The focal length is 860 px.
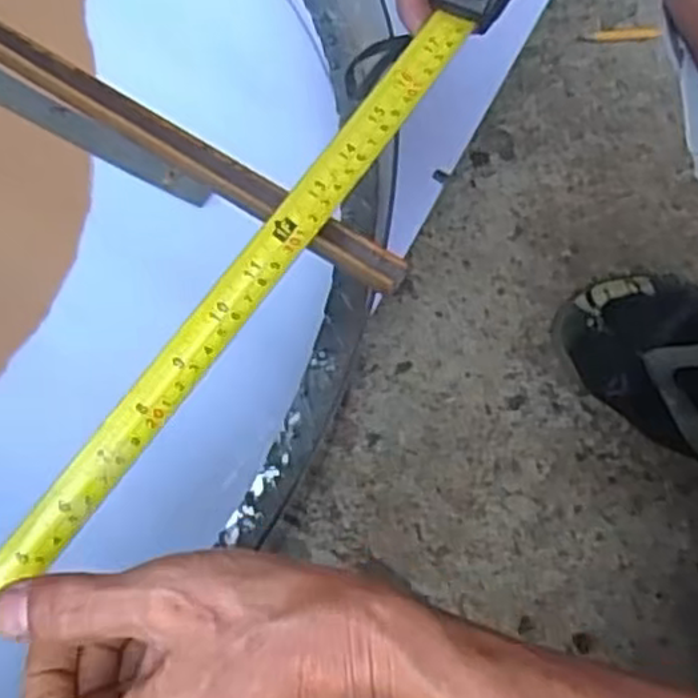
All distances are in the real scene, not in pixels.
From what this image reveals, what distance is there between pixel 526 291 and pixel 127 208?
0.989ft

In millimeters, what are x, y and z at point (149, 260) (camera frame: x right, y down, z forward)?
(-147, -65, 620)

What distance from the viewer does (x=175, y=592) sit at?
0.288m

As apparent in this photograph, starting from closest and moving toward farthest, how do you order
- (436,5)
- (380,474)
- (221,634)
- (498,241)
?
(221,634)
(436,5)
(380,474)
(498,241)

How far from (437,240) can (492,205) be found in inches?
2.13

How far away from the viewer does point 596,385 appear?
0.596m

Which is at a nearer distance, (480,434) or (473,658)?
(473,658)

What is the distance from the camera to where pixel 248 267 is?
391mm

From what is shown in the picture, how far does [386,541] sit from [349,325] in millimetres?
145

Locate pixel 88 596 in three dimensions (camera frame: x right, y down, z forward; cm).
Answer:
(-8.7, 8.2, 29.1)

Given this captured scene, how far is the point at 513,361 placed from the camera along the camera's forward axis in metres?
0.622

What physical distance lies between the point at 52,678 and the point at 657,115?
0.608m

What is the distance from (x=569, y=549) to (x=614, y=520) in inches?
1.46

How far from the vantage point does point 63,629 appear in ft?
0.958

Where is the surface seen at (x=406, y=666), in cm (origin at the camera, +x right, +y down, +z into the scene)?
(1.8, 10.2, 29.6)

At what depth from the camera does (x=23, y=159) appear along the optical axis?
0.636m

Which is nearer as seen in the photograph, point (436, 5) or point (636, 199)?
point (436, 5)

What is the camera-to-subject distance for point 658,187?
68.1 centimetres

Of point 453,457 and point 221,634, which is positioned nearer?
point 221,634

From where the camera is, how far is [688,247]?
26.15 inches

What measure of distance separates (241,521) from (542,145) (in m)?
0.386

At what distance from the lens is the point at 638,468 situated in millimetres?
606

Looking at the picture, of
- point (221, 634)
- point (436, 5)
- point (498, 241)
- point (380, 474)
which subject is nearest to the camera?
point (221, 634)
